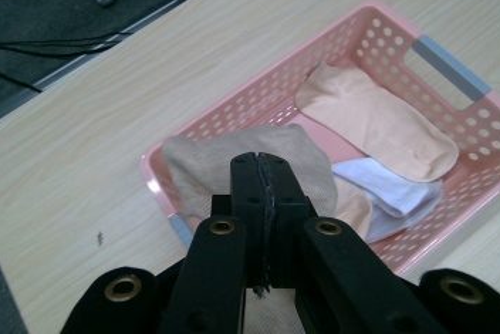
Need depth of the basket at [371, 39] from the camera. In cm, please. The depth is 34.1 centimeters.
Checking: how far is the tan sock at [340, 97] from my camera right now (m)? 0.368 meters.
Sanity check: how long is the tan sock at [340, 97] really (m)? Somewhere around 0.179 meters.
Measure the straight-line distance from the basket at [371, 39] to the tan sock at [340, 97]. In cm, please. I get 7.0 centimeters.
